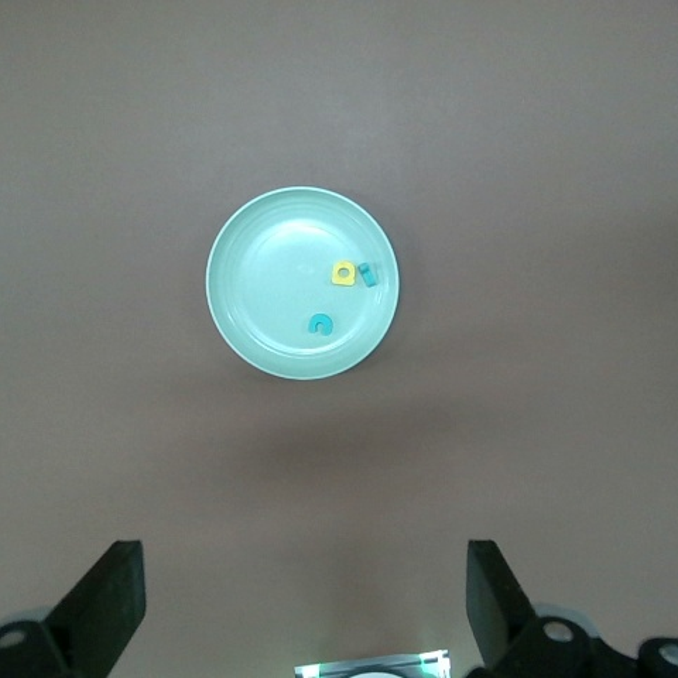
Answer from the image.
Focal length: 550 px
- You're looking through the wrist camera. How would you move to aim straight at the green plate located at 263,280?
- Just 0.073 m left and 0.094 m up.
- I need the approach-axis distance from the fingertips to the green plate located at 263,280.
- Estimated 0.421 m.
